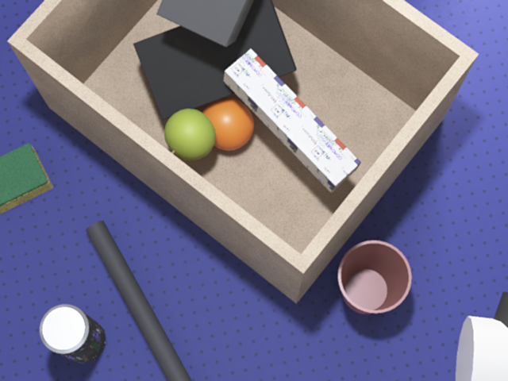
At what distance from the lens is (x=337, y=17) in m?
1.22

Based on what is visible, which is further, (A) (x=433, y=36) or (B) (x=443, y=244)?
(B) (x=443, y=244)

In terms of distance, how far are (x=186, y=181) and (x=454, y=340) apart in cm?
40.3

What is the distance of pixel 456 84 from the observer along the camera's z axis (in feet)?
3.58

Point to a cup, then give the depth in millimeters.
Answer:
(374, 277), 1243 millimeters

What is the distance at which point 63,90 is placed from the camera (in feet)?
3.62

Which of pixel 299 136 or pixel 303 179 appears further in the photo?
pixel 303 179

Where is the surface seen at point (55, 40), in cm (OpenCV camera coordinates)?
(-22.4, -16.9, 115.4)

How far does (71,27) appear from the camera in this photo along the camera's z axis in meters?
1.17

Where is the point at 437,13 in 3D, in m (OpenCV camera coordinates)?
(0.239, -0.229, 1.331)

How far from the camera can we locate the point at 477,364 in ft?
3.30

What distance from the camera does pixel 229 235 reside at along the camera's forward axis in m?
1.15

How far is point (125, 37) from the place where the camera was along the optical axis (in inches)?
52.11

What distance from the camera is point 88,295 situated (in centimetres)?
124.5

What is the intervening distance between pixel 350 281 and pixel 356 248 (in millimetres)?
99

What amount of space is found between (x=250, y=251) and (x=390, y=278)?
0.18 meters

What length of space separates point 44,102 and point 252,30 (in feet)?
0.97

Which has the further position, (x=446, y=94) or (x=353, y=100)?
(x=353, y=100)
